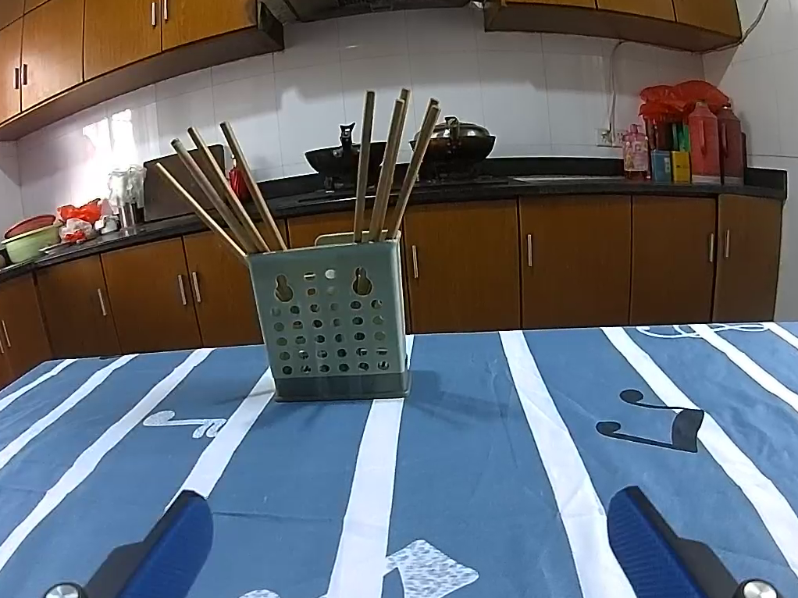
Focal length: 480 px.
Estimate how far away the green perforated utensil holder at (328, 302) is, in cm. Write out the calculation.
Real size ≈ 12.9 cm
Edges: (260, 324), (403, 312)
Size in the image = √((403 - 260)² + (324 - 312)²) = 144 px
Distance = focal length · real size / size in the image = 480 · 12.9 / 144 = 43.0 cm
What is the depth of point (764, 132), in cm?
145.0
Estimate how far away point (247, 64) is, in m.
1.757
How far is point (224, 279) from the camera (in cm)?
154.6
